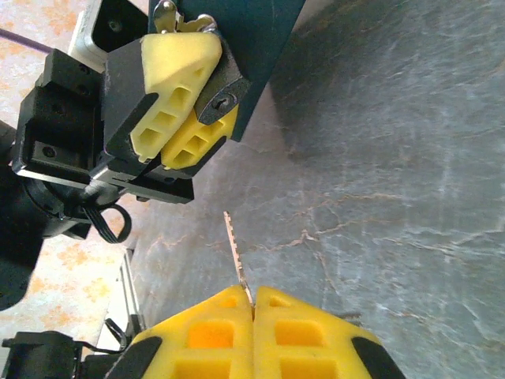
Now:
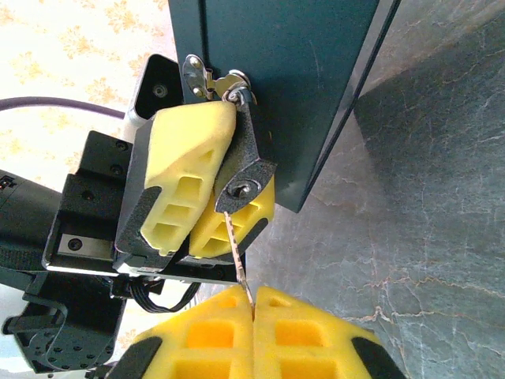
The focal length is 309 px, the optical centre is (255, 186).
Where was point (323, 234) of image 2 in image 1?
[256, 179]
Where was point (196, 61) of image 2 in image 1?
moved
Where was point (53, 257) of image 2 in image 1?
moved
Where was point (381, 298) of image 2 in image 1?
[307, 223]
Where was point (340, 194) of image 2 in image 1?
[272, 140]
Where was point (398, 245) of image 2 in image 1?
[321, 175]
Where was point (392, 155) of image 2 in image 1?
[318, 99]
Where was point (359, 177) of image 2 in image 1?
[289, 122]
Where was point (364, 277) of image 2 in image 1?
[292, 208]
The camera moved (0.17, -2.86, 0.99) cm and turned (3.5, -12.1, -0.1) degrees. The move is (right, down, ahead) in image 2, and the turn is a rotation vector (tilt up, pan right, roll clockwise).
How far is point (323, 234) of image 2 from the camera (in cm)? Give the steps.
In image 1: (256, 179)
Lens distortion: small
Corrected for the turn = (256, 179) rotated by (-3.5, 12.1, 0.1) degrees = (322, 198)
Disparity in y = 198 - 234 = -36 px
Pixels from centre = 198 - 186 = 12 px
Depth = (focal length * move down - pixels from centre * move ahead) / disparity = (309 * (-2.86) - 12 * 0.99) / (-36) = (-883.74 - 11.88) / (-36) = -895.62 / (-36) = 24.9 cm
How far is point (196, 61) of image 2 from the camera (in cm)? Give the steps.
In image 1: it moved, so can't triangulate
Estimated depth ≈ 14.0 cm
